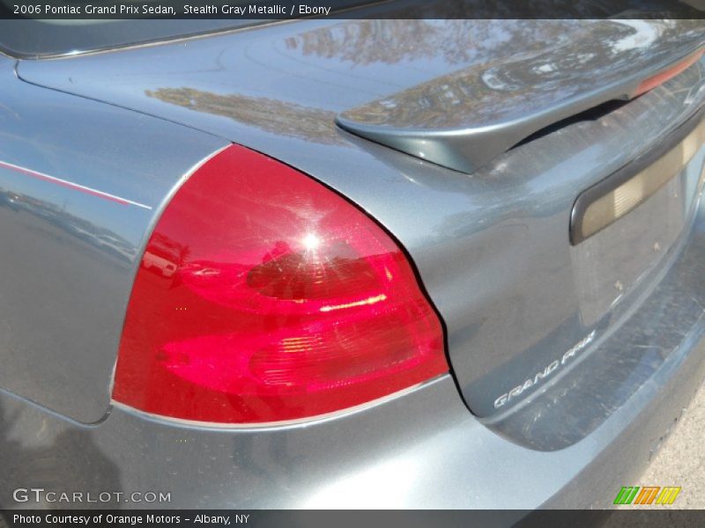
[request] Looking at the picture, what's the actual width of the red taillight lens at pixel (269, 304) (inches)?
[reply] About 14.2 inches across.
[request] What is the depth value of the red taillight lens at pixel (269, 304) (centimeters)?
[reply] Somewhere near 143.4 centimeters.
